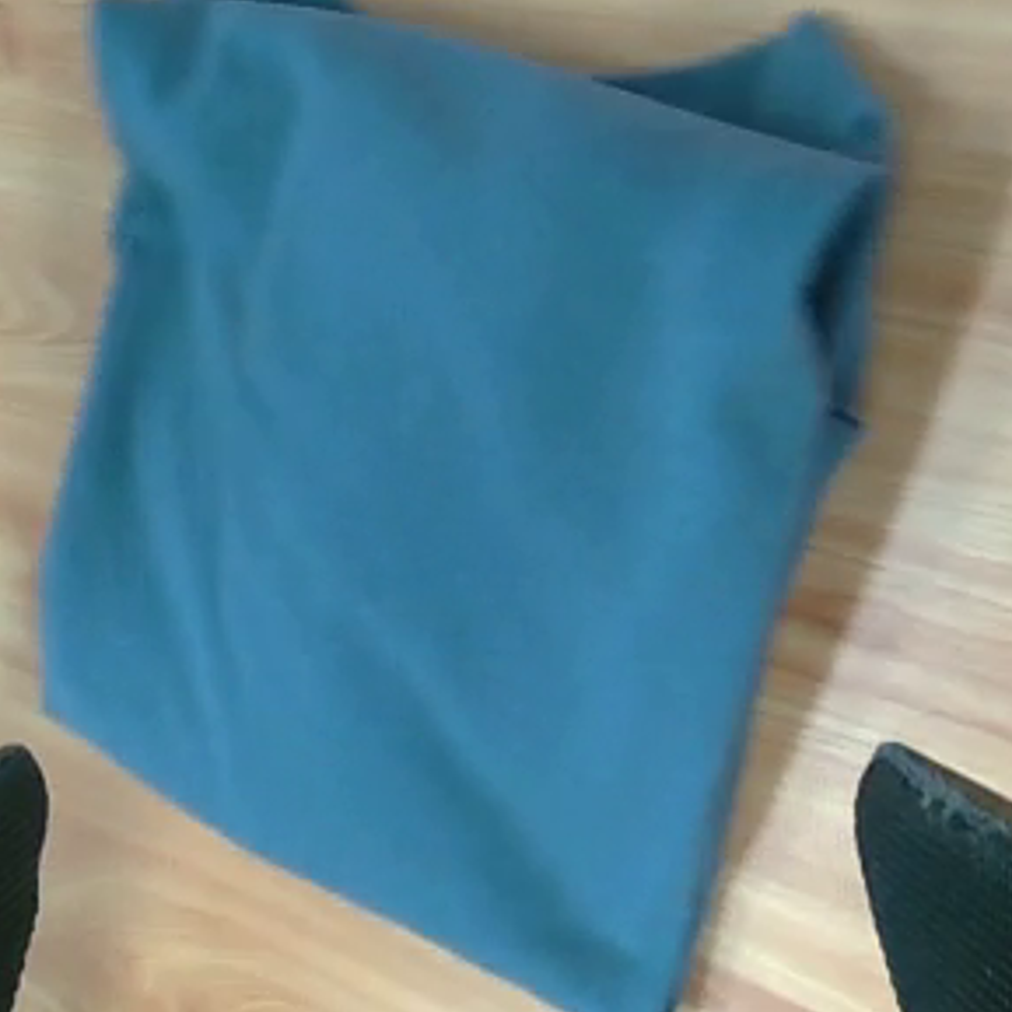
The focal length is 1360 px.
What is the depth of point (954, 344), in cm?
27.2
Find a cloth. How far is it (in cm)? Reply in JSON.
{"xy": [467, 421], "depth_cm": 29.4}
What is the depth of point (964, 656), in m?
0.283
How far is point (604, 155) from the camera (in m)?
0.259
